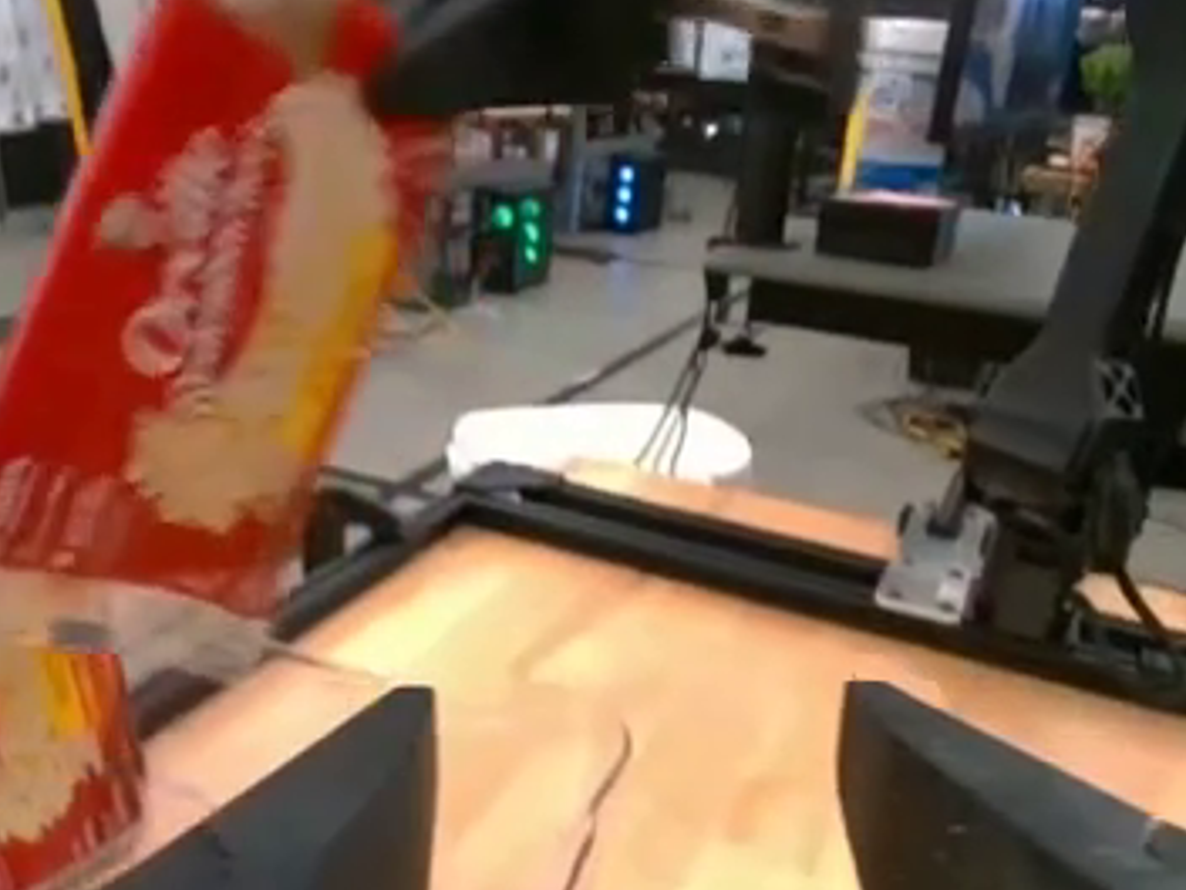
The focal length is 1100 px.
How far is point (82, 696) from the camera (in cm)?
42.1
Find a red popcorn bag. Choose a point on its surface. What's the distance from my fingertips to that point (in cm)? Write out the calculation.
Where the fingertips would meet: pixel (642, 735), depth ≈ 11.0 cm
Red popcorn bag: pixel (163, 412), depth ≈ 26.0 cm
Ahead = object depth - fingertip depth = 26.0 - 11.0 = 15.0 cm
Right of the fingertips ≈ -10.0 cm
Down from the fingertips ≈ -5.0 cm
Total distance = √(ahead² + right² + down²) = √(15.0² + (-10.0)² + (-5.0)²) = 18.7 cm
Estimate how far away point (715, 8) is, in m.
0.282
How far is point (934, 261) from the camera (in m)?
0.992
